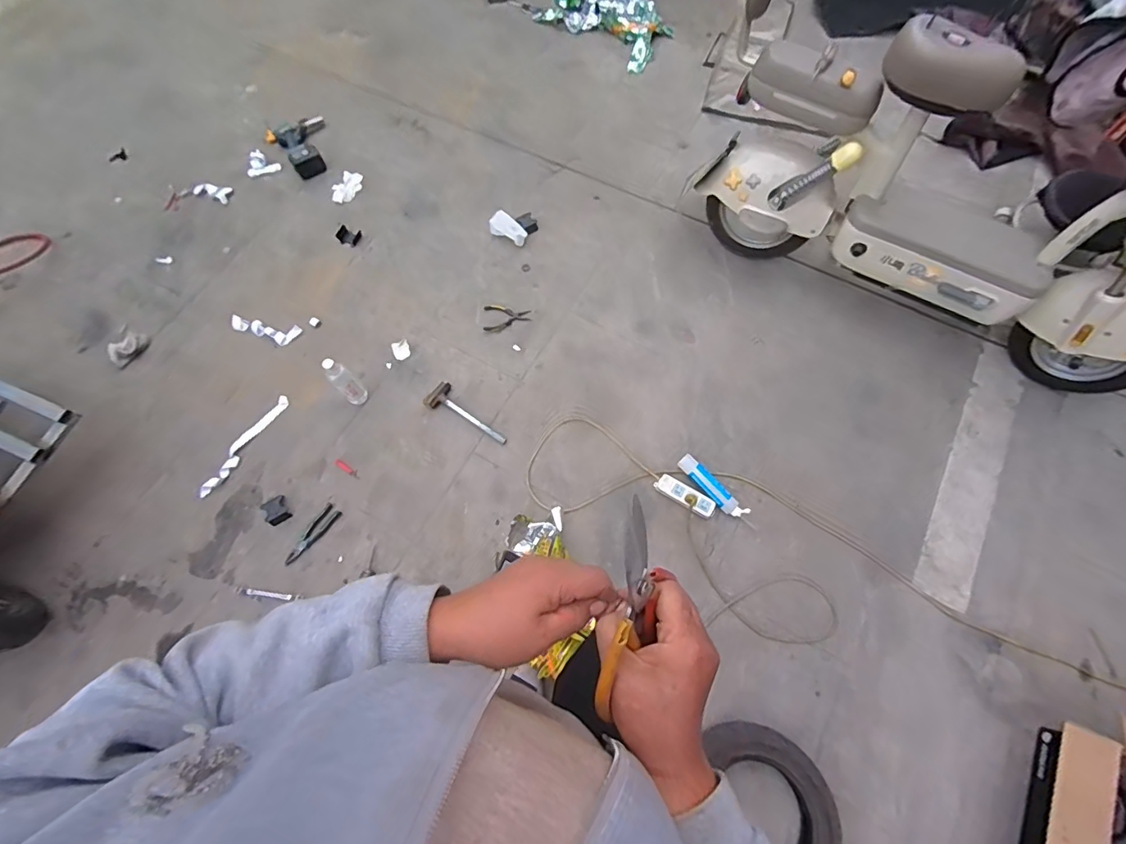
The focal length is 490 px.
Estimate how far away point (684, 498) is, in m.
1.410
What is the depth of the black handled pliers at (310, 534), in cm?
137.4
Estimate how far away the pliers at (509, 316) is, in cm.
163.8
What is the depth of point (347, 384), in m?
1.385
